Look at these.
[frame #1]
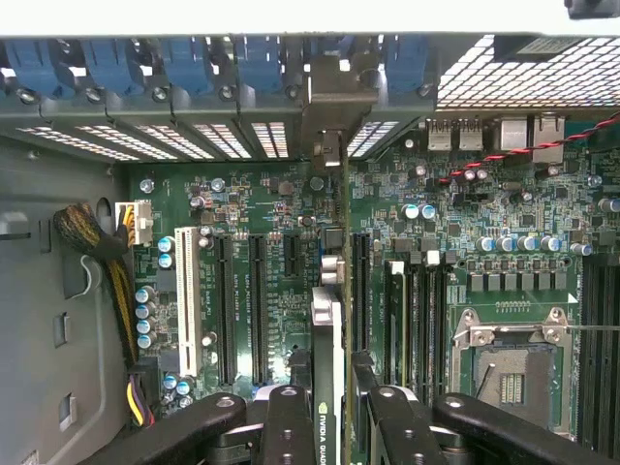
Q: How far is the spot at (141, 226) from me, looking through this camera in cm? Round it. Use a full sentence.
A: The z-distance from the camera to the spot at (141, 226) is 21 cm.
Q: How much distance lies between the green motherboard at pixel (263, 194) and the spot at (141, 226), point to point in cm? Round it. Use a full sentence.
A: The estimated distance from the spot at (141, 226) to the green motherboard at pixel (263, 194) is 7 cm.
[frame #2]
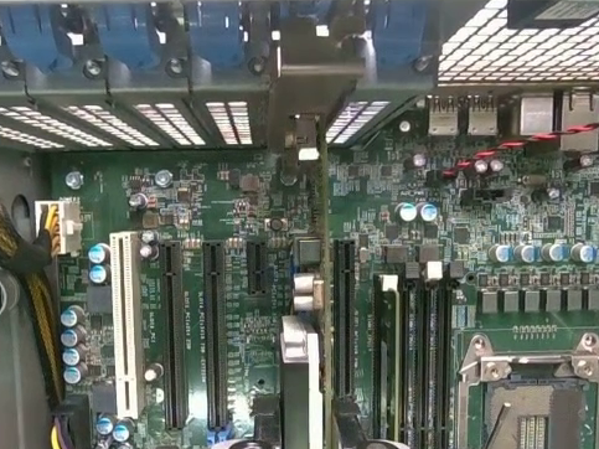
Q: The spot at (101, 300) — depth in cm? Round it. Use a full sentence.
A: The spot at (101, 300) has a depth from the camera of 22 cm.
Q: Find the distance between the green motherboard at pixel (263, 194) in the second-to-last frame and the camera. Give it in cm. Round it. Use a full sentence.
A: The distance between the lens and the green motherboard at pixel (263, 194) in the second-to-last frame is 23 cm.
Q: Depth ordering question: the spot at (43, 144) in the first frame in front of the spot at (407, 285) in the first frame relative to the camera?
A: Yes
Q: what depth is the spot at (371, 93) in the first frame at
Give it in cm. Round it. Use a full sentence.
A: The spot at (371, 93) in the first frame has a depth from the camera of 12 cm.
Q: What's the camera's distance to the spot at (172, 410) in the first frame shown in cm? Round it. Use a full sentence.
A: The camera sees the spot at (172, 410) in the first frame shown at a depth of 23 cm.
